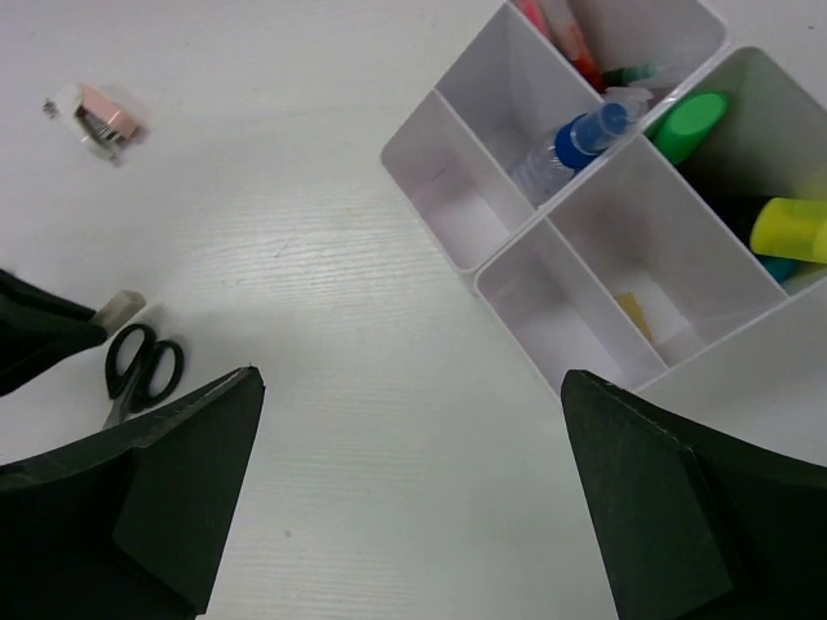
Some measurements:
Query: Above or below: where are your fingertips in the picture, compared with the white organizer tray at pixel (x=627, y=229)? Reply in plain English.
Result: In the picture, the fingertips are below the white organizer tray at pixel (x=627, y=229).
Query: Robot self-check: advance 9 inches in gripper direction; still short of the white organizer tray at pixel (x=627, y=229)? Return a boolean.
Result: False
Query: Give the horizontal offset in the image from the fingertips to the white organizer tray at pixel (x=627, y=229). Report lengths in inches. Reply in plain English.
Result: The arm's lateral step to align the jaws with the white organizer tray at pixel (x=627, y=229) is 5 inches to the right.
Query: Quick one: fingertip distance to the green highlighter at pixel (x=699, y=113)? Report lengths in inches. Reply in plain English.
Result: The green highlighter at pixel (x=699, y=113) lies roughly 7 inches from the fingertips.
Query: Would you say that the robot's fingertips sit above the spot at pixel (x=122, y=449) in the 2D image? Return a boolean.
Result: True.
